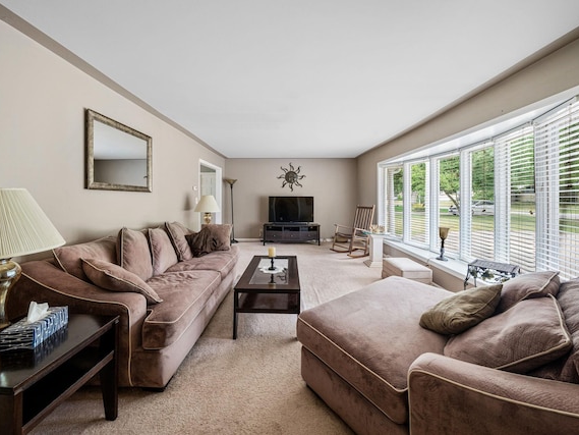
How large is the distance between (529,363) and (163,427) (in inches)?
65.8

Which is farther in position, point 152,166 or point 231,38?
point 152,166

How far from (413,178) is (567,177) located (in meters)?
2.64

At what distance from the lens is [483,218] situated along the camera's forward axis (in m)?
3.02

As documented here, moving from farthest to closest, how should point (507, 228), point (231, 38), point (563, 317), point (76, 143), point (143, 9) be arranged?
1. point (507, 228)
2. point (76, 143)
3. point (231, 38)
4. point (143, 9)
5. point (563, 317)

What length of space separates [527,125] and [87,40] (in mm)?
3717

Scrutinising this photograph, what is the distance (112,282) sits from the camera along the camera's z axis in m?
1.57

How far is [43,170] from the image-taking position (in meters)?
1.81

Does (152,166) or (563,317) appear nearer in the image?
(563,317)

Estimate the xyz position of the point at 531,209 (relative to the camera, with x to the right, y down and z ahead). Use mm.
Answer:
(2205, -74, 2339)

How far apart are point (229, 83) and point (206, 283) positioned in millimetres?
1926

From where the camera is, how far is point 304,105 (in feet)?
9.95

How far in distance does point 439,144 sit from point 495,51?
1.55 m

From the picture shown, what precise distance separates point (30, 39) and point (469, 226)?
4.64 meters

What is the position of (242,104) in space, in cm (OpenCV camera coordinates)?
(-57, -136, 298)

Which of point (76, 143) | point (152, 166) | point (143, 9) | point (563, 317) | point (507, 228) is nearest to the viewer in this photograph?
point (563, 317)

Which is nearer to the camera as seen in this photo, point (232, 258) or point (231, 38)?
point (231, 38)

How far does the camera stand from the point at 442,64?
213 cm

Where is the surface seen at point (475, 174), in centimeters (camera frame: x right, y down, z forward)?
(230, -53, 315)

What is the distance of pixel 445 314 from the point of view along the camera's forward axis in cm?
133

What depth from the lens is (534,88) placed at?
2092 mm

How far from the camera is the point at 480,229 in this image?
3.07 metres

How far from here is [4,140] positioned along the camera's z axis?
5.07 ft
